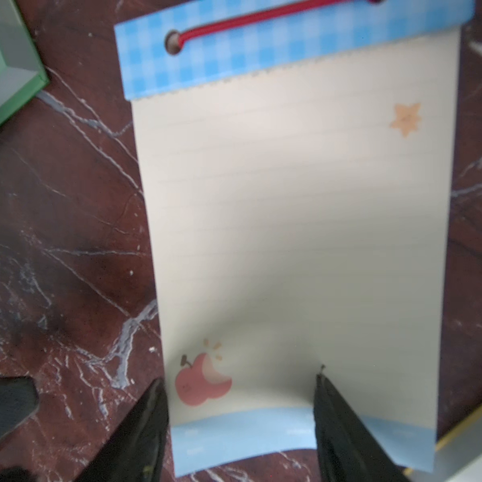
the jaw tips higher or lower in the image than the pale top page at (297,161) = Lower
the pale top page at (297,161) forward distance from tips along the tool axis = 1.8 centimetres
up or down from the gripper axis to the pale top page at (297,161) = Up
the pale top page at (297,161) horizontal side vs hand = Right
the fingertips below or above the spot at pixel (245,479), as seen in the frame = Above
